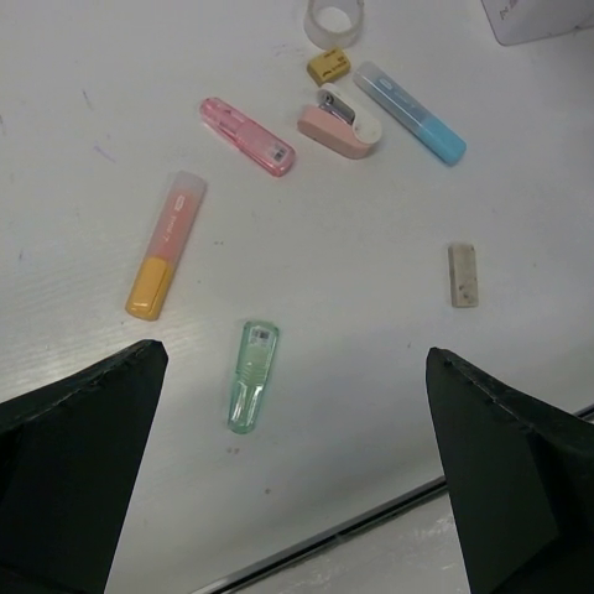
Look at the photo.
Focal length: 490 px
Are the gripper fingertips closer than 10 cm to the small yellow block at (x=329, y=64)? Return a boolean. false
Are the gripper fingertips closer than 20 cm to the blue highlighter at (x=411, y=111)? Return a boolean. false
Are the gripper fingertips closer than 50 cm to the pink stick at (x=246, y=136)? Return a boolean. true
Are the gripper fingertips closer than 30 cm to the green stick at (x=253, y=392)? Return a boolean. true
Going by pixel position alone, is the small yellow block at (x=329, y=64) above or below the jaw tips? above
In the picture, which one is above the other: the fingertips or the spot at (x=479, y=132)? the spot at (x=479, y=132)
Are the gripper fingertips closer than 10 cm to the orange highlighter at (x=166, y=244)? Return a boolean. false
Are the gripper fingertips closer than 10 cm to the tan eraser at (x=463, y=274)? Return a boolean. false
